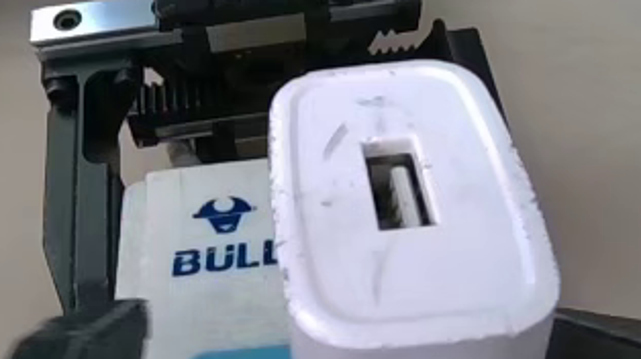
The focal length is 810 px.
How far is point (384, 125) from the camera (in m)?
0.10
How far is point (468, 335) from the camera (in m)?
0.07
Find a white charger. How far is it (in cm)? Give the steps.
Pixel: (417, 315)
Opposite edges: (292, 336), (555, 304)
Size in the image = √((555 - 292)² + (336 - 304)²) = 265 px
True size ≈ 2.5 cm
Distance from the camera = focal length · true size / size in the image = 810 · 2.5 / 265 = 7.6 cm
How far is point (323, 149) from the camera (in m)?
0.09
